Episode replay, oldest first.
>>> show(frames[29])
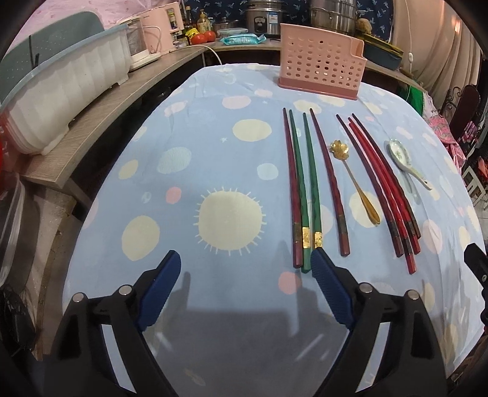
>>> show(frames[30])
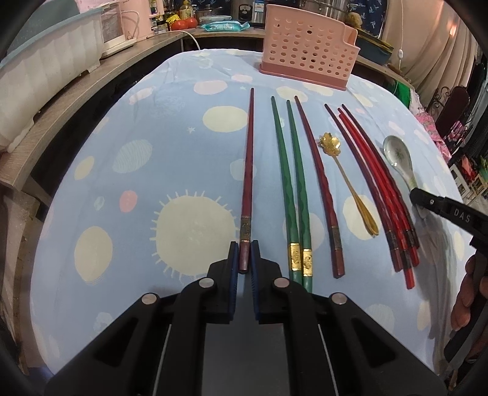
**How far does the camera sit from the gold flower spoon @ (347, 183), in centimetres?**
The depth at the gold flower spoon @ (347, 183) is 16.5 cm.

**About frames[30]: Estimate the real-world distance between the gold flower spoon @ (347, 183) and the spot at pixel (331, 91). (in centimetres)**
The direct distance between the gold flower spoon @ (347, 183) and the spot at pixel (331, 91) works out to 22.3 cm.

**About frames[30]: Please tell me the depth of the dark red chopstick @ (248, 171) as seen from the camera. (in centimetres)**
Seen from the camera, the dark red chopstick @ (248, 171) lies at a depth of 16.2 cm.

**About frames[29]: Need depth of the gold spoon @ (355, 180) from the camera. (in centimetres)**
Along the camera's viewing axis, the gold spoon @ (355, 180) is 19.3 cm out.

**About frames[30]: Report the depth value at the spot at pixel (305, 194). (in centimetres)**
The spot at pixel (305, 194) sits 15.3 cm from the camera.

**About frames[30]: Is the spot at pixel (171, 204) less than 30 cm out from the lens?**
Yes

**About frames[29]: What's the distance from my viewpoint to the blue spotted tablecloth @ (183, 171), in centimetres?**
The blue spotted tablecloth @ (183, 171) lies at roughly 20.8 cm from the camera.

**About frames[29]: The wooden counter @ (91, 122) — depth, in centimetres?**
The image puts the wooden counter @ (91, 122) at a depth of 24.3 cm.

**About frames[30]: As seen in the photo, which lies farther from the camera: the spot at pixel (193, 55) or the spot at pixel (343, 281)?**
Comparing the spot at pixel (193, 55) with the spot at pixel (343, 281), the object at greater depth is the spot at pixel (193, 55).

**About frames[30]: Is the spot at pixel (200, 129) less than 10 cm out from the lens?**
No

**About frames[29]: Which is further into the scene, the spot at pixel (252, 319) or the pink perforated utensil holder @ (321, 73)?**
Depth comparison of the spot at pixel (252, 319) and the pink perforated utensil holder @ (321, 73): the farther is the pink perforated utensil holder @ (321, 73).

